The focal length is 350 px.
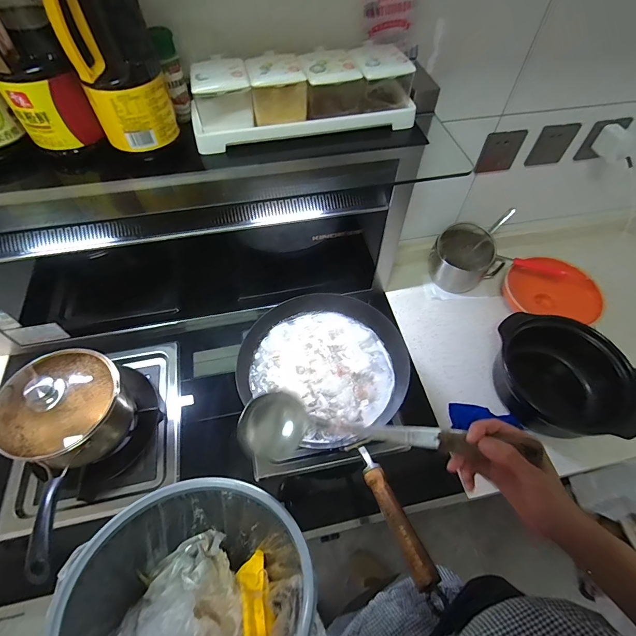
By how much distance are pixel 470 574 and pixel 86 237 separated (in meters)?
1.491

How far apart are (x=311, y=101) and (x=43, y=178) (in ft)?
1.257

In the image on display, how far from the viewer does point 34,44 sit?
0.384 metres

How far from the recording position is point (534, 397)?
914 mm

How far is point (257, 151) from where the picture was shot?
511 millimetres

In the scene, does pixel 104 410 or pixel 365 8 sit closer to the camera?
pixel 365 8

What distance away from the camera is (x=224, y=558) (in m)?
0.487

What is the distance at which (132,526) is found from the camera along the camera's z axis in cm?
42.8

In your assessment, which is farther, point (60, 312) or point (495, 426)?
point (60, 312)

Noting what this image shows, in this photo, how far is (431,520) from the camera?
1.285 meters

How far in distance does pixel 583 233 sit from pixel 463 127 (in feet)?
1.478

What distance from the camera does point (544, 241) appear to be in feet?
3.195

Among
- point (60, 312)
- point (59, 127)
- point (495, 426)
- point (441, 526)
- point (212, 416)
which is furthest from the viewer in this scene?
point (441, 526)

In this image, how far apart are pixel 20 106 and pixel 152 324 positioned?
0.552 meters

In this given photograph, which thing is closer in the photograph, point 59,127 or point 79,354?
point 59,127

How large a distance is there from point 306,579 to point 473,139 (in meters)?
0.827

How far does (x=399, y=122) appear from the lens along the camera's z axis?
50.8 centimetres

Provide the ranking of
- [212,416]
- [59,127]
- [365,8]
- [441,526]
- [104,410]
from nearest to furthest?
[59,127]
[365,8]
[104,410]
[212,416]
[441,526]

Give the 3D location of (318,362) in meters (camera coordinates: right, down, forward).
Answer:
(0.002, 0.089, 0.709)

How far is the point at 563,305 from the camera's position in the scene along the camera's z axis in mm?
859

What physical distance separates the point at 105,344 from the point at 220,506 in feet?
1.786

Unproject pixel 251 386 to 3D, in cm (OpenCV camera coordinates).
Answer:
(-12.7, 13.2, 68.2)

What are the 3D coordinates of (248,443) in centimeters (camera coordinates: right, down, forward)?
(-8.7, 15.8, 44.4)
